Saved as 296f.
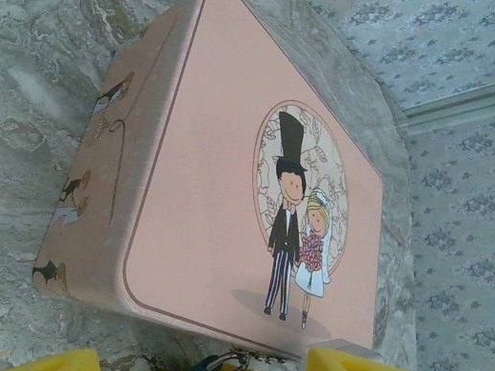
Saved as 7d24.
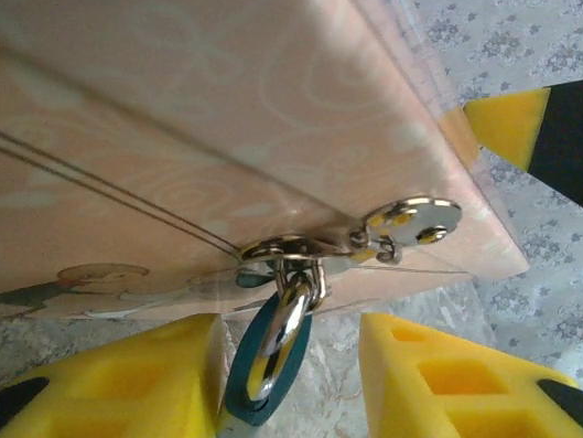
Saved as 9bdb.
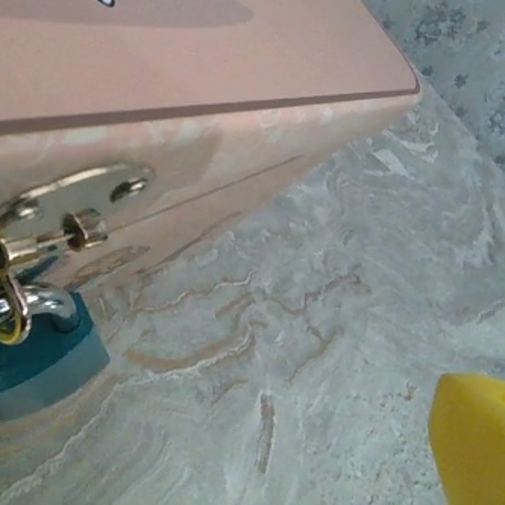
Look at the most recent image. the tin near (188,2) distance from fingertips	6.1 centimetres
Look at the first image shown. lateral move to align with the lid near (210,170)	0.4 centimetres right
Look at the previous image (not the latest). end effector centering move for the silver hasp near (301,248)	0.2 centimetres right, 2.4 centimetres up
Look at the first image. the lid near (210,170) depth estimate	17.5 centimetres
